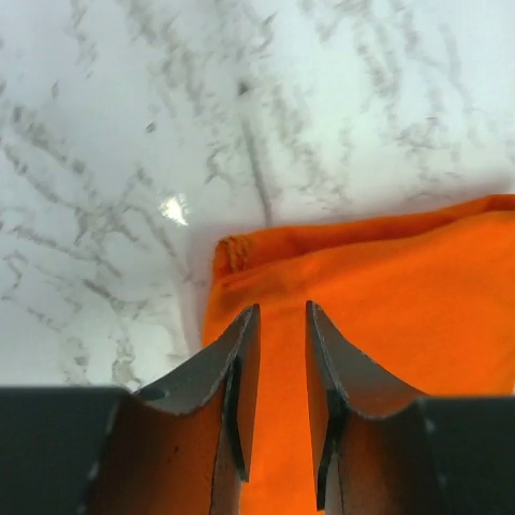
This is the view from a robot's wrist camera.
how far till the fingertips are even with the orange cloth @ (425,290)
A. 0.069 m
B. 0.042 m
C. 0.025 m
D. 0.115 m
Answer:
B.
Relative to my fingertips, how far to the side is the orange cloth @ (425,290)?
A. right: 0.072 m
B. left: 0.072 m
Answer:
A.
